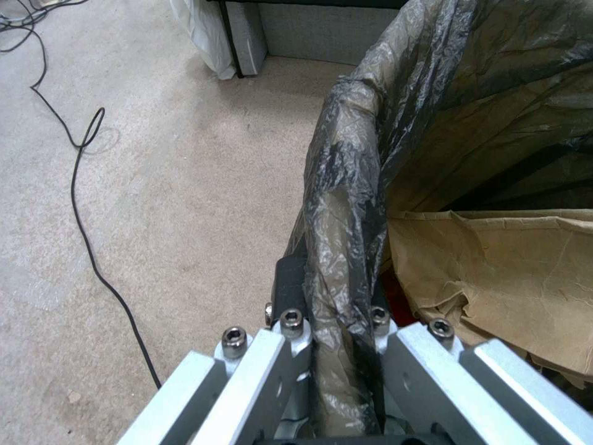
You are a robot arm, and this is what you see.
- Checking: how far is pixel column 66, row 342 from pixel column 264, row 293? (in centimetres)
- They're about 35.8 cm apart.
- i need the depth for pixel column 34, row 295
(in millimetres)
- Roughly 587 mm from the viewpoint.
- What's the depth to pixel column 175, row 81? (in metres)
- Somewhere near 0.869 m.
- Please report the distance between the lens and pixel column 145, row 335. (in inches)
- Approximately 20.3 in.
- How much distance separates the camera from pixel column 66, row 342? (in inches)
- Its depth is about 20.9 in.
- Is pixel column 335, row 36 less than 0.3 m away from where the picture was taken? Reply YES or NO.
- NO
